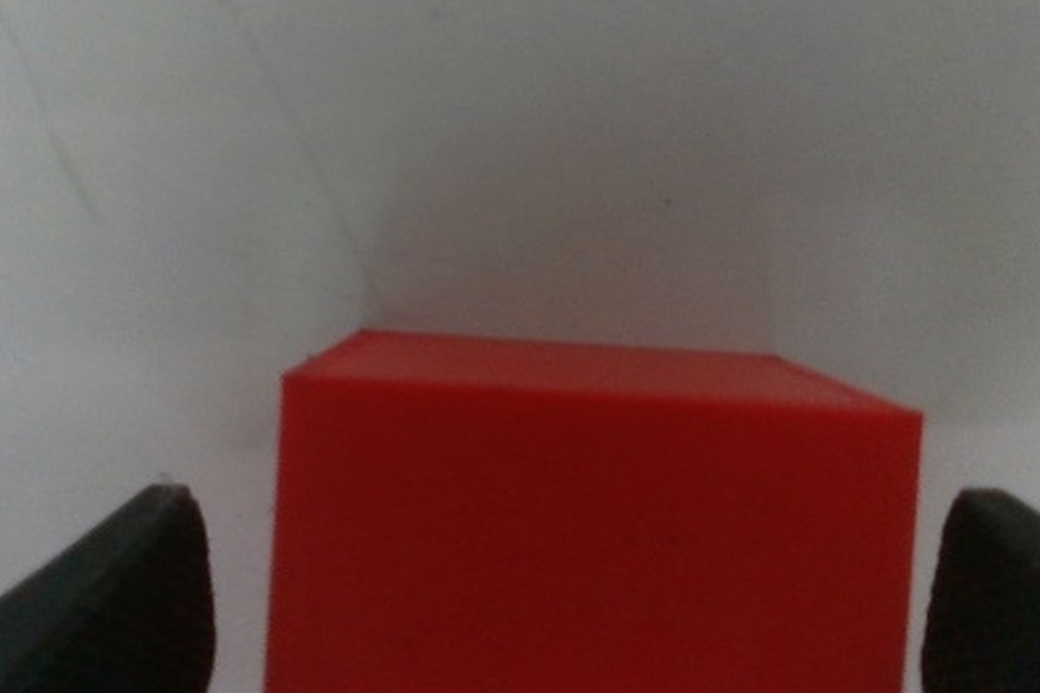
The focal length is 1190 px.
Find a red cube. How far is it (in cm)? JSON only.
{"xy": [594, 549], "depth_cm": 9.8}
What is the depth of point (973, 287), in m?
0.141
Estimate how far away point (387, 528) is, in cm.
9.8
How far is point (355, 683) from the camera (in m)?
0.099
